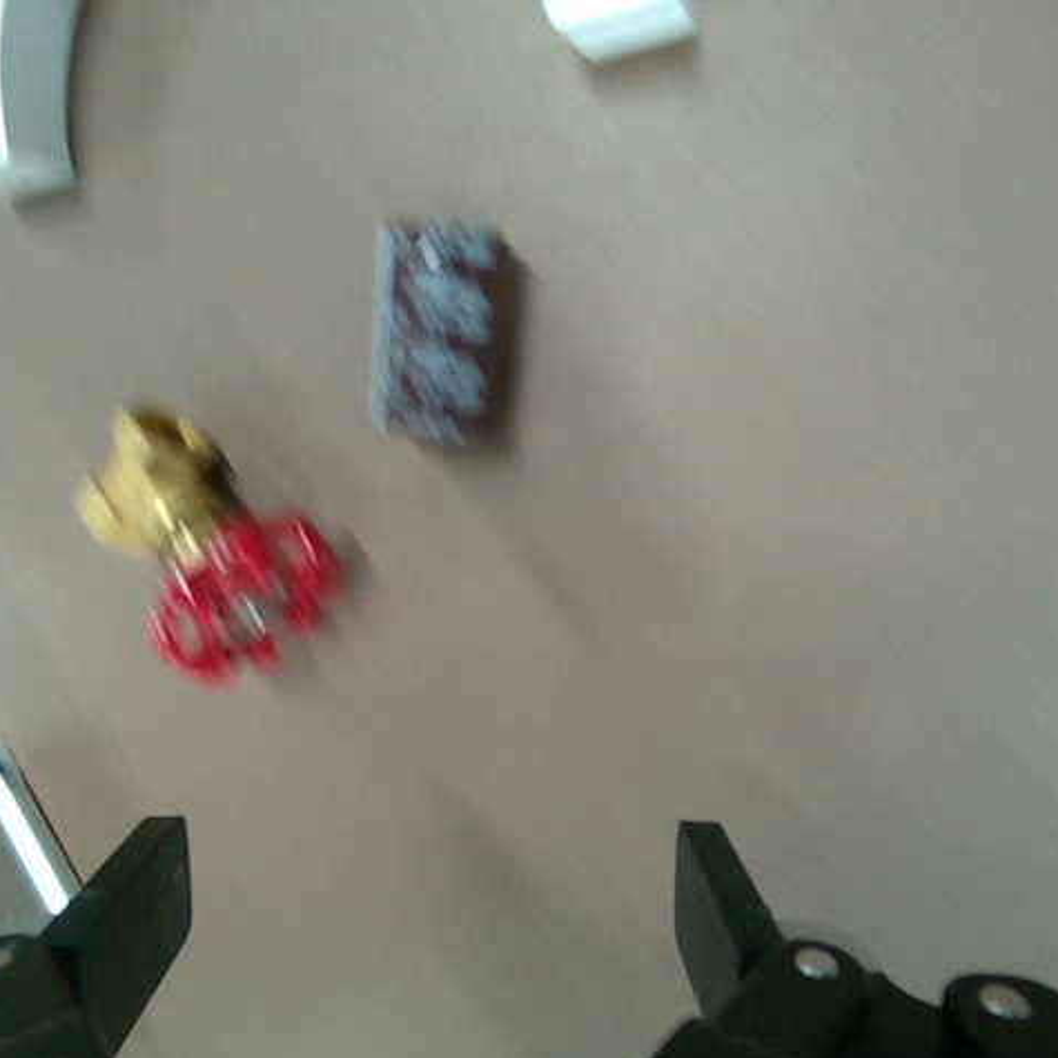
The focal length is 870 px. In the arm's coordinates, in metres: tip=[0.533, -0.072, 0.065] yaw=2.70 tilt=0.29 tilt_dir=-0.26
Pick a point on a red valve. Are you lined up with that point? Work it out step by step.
Red valve: at (221, 582)
Where the gripper would land: (525, 736)
Error right in the picture ≈ -0.063 m
Error up in the picture ≈ 0.047 m
Picture right, in the arm's axes = (cos(yaw), sin(yaw)) = (cos(2.70), sin(2.70)) = (-0.904, 0.427)
Picture up, in the arm's axes = (-sin(yaw), cos(yaw)) = (-0.427, -0.904)
Move = error right × picture right + error up × picture up = -0.063 × (-0.904, 0.427) + 0.047 × (-0.427, -0.904) = (0.037, -0.069) m
Target = tip + move = (0.533, -0.072) + (0.037, -0.069) = (0.570, -0.141) m
Distance to move = √(0.037² + (-0.069)²) = 0.078 m
Lined up (within 0.02 m)? 0.078 ≥ 0.02, so no
